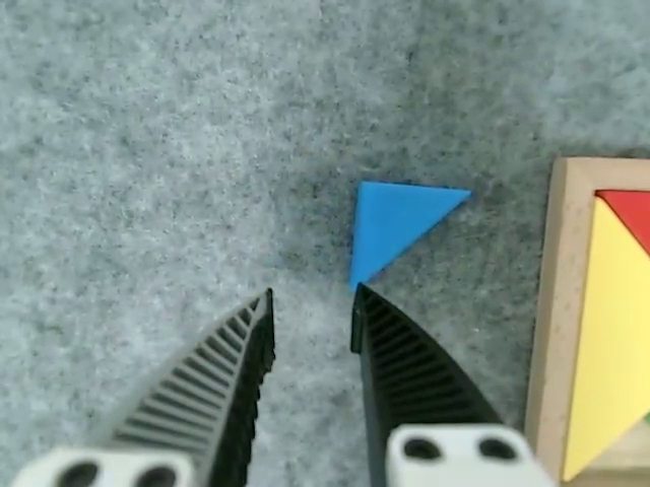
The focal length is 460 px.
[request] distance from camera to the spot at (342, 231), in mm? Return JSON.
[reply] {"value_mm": 136}
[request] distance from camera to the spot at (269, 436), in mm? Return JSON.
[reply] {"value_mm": 146}
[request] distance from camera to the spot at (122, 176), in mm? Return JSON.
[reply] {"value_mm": 130}
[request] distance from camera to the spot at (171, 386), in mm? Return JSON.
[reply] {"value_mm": 91}
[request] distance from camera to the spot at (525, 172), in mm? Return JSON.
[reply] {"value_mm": 138}
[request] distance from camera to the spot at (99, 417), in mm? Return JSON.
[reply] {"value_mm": 142}
